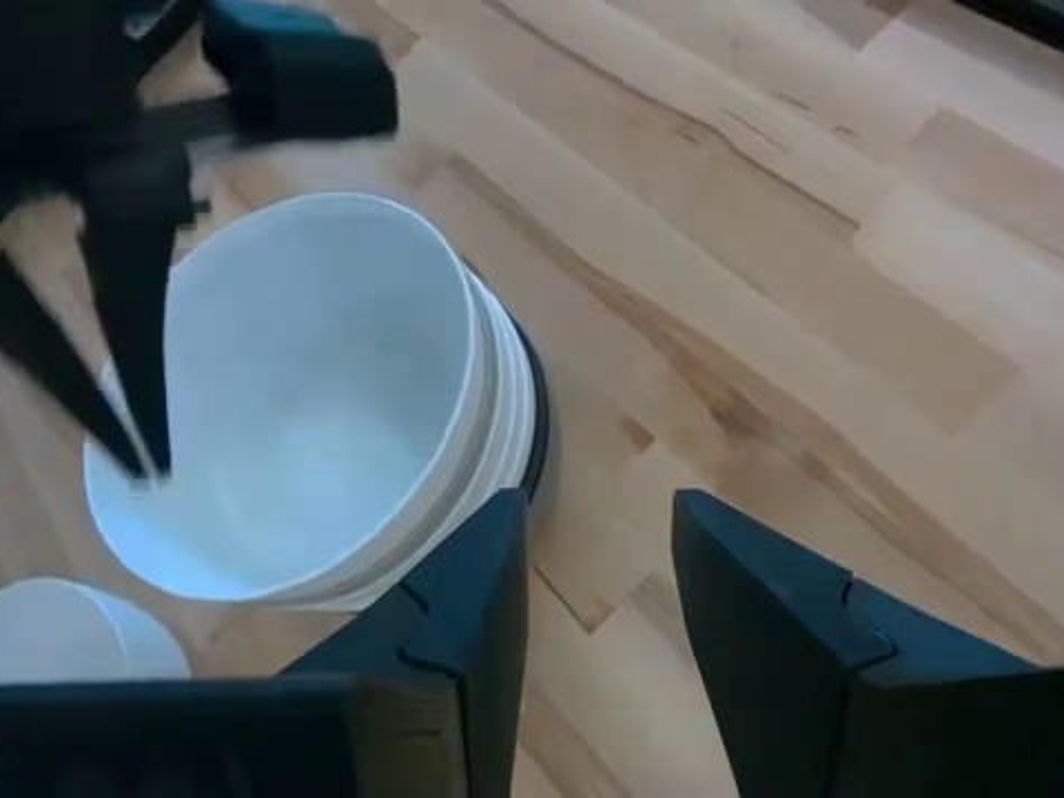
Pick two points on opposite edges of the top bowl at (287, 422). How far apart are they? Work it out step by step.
True size ≈ 15.7 cm
Opposite edges: (119, 558), (470, 274)
Size in pixels = √((470 − 119)² + (558 − 274)²) = 452 px
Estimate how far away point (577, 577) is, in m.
0.349
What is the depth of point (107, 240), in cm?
17.7
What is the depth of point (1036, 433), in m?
0.304
